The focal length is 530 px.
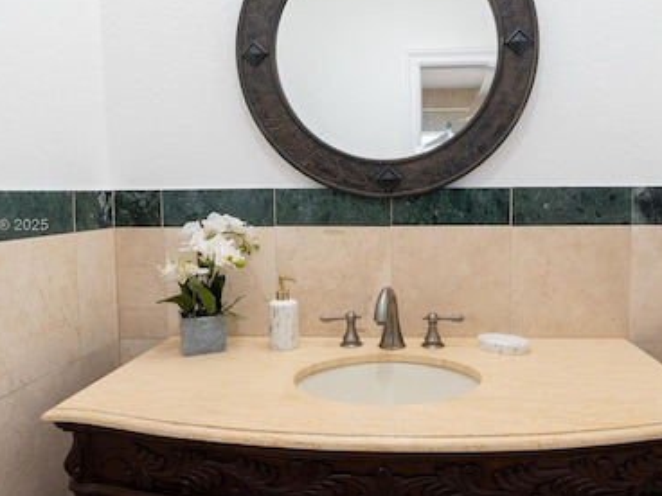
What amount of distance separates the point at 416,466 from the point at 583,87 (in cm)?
94

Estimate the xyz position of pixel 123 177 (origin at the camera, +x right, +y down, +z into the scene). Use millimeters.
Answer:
(-522, -185, 1420)

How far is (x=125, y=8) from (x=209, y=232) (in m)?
0.61

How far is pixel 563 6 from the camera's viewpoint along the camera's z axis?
1.17 meters

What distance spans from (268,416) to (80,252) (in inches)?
27.0

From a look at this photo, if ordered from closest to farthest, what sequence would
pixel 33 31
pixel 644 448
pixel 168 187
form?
pixel 644 448 → pixel 33 31 → pixel 168 187

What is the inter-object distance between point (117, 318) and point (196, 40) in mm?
740

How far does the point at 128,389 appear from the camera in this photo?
3.52 feet

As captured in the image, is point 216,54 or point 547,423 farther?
point 216,54

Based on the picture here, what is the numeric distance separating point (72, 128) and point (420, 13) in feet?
2.79

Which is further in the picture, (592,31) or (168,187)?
(168,187)

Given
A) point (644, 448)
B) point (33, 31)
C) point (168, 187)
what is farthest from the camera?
point (168, 187)

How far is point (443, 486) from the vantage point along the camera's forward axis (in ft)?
2.74

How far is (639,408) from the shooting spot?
2.81 feet

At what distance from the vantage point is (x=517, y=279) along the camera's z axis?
4.14ft

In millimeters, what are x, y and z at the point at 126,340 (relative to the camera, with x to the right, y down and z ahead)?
(-522, 238, 1464)

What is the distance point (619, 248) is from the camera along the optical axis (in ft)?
4.00

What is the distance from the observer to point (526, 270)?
1255mm

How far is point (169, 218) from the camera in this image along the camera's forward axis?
140cm

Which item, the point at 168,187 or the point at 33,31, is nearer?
the point at 33,31

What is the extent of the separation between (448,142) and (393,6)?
35 cm

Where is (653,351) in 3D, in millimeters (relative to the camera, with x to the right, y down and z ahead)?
(798, 255, 1228)

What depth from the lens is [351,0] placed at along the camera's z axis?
125 centimetres
